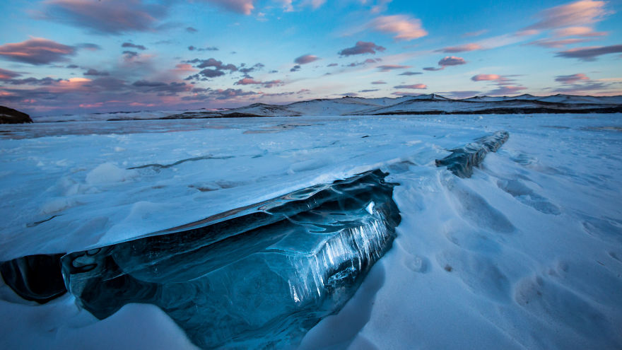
[request] is the spot at (134, 289) more distant from the lens than the ice shard seen at (472, 154)
[reply] No.
[request] Find the distance between the spot at (303, 288) and the camera. I need it in metres. Just the number.
[reply] 1.53
[request] Depth to the spot at (404, 300), please. I need it in metres. Just the number.
[reply] 1.50
[request] Could you check if the spot at (127, 249) is closer to the camera than 0.8 m?
[reply] No.
[request] What is the direct line distance between the spot at (303, 288) and the ice shard seen at (472, 154)? I need it in metres. Just the number.
[reply] 2.68
[request] Can you measure the spot at (134, 289) to the spot at (404, 300)? I need it in metres. Just the number.
[reply] 1.36
